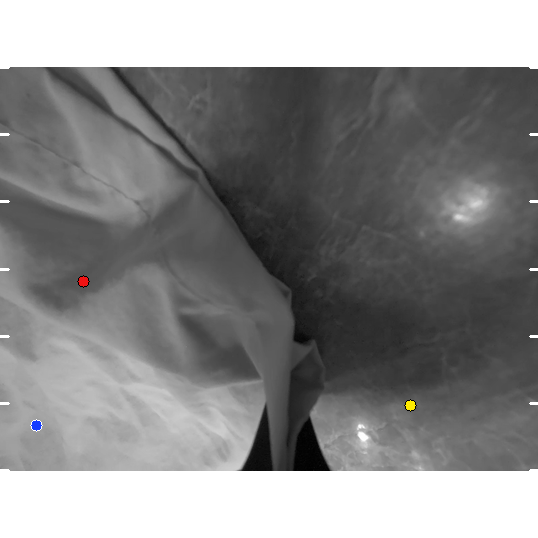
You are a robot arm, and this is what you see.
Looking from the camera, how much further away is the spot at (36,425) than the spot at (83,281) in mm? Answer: about 84 mm
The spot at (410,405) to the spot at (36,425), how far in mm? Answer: about 251 mm
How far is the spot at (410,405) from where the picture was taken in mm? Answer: about 80 mm
